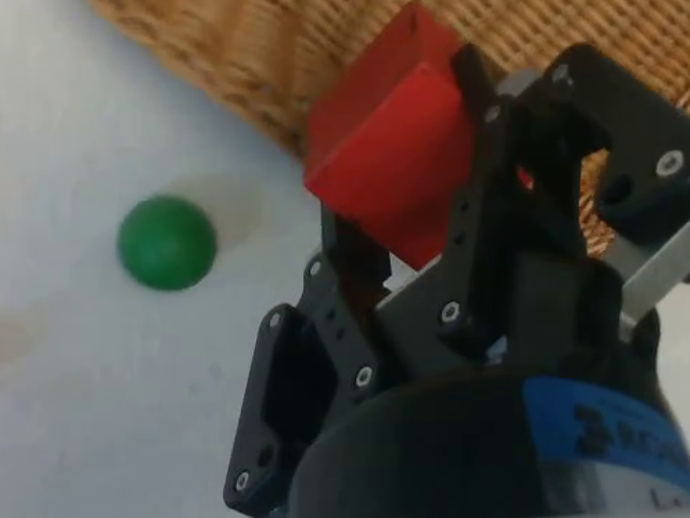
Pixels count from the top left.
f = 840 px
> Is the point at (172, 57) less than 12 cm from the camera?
No
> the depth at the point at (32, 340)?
About 41.3 cm
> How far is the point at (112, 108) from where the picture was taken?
About 36.3 cm
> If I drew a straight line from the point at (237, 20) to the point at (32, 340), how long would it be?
About 19.5 cm
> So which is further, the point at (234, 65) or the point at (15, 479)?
The point at (15, 479)
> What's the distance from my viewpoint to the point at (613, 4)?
About 37.2 cm
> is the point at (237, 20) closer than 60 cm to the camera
Yes
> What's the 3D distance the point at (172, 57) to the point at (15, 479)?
About 27.4 cm
